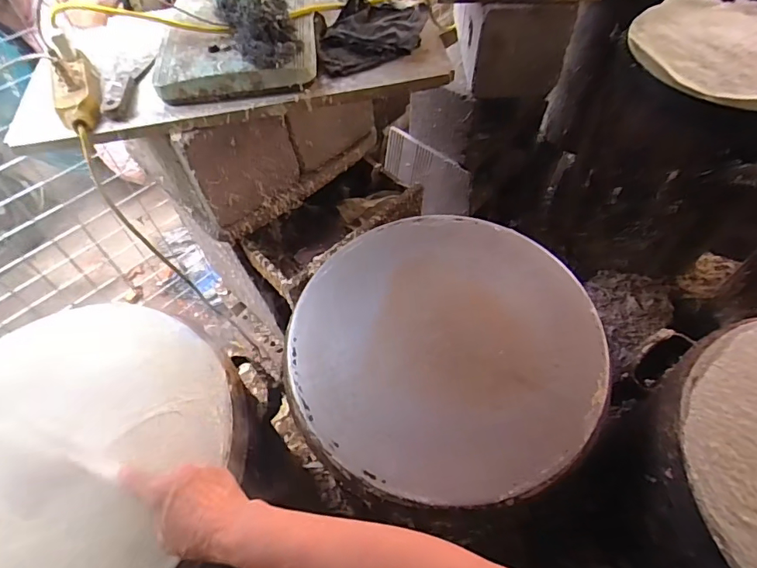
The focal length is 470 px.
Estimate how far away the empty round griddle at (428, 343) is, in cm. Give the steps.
Opposite edges: (286, 360), (609, 360)
Actual span ~ 39.1 cm
Span in pixels = 609 - 286 = 323 px
Distance from the camera = focal length * actual span / span in pixels = 470 * 39.1 / 323 = 56.9 cm
